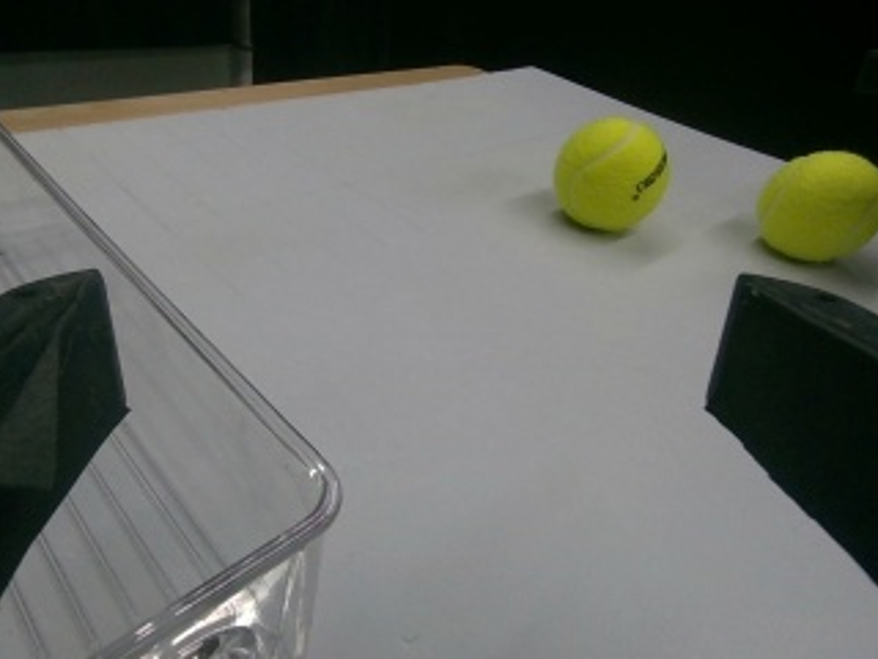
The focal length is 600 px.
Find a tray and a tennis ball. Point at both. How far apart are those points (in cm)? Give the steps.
Tray: pixel (174, 556), depth ~ 16.6 cm
Tennis ball: pixel (610, 174), depth ~ 33.6 cm
Gap across the image ~ 24.0 cm
Depth gap = 33.6 - 16.6 = 17.0 cm
Distance = sqrt(gap across the image**2 + depth gap**2) = sqrt(24.0**2 + 17.0**2) = 29.4 cm
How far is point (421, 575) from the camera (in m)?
0.173
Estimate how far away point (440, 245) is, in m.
0.334
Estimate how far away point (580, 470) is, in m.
0.214
